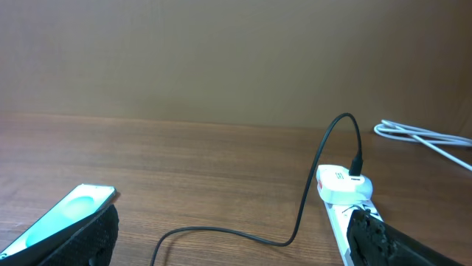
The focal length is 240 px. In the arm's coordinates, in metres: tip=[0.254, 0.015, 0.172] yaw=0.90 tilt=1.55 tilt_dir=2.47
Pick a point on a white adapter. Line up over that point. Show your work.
White adapter: pixel (343, 185)
Going straight down, the gripper lands: below the picture
Gap right in the picture ≈ 0.154 m
Gap up in the picture ≈ 0.197 m
Picture right, in the arm's axes = (cos(yaw), sin(yaw)) = (cos(0.90), sin(0.90)) = (0.622, 0.783)
Picture up, in the arm's axes = (-sin(yaw), cos(yaw)) = (-0.783, 0.622)
Move = gap right · picture right + gap up · picture up = 0.154 · (0.622, 0.783) + 0.197 · (-0.783, 0.622) = (-0.058, 0.243) m
New position = tip + move = (0.254, 0.015) + (-0.058, 0.243) = (0.196, 0.258) m
Distance to move = √((-0.058)² + 0.243²) = 0.250 m
Lined up before the move (within 0.02 m)? 0.250 ≥ 0.02, so no
